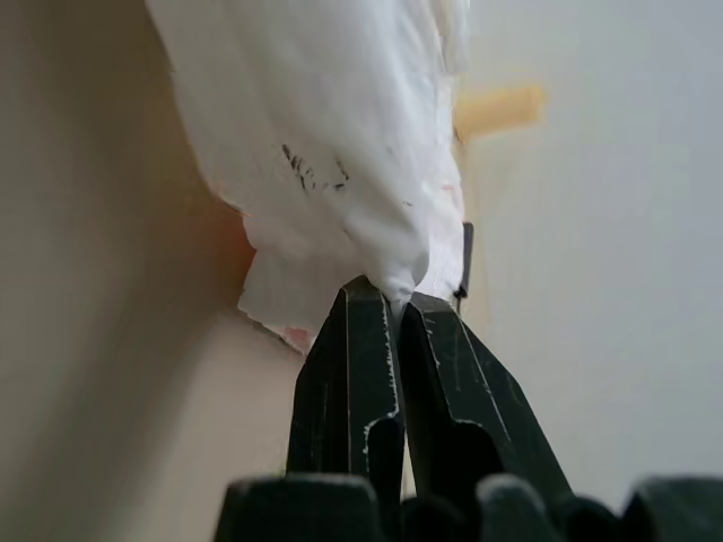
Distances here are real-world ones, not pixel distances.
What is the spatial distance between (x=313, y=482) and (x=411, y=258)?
0.04m

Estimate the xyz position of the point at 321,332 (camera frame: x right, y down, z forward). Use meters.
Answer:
(-0.006, 0.011, 0.072)

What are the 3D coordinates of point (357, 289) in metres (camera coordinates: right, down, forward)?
(0.000, 0.004, 0.078)

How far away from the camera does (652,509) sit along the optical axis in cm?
4.8

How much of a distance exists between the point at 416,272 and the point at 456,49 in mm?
74

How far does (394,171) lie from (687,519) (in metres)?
0.06

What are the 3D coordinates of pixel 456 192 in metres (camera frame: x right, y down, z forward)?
(0.031, -0.023, 0.136)

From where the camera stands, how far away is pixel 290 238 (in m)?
0.10

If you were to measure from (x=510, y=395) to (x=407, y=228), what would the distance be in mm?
33

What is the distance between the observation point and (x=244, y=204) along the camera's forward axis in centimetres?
10.1

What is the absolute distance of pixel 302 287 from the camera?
10.6 cm

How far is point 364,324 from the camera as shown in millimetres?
70

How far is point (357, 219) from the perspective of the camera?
80mm

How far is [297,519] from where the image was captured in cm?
4.6

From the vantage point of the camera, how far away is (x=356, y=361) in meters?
0.06

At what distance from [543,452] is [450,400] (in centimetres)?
1.5

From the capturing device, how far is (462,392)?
6.1 cm
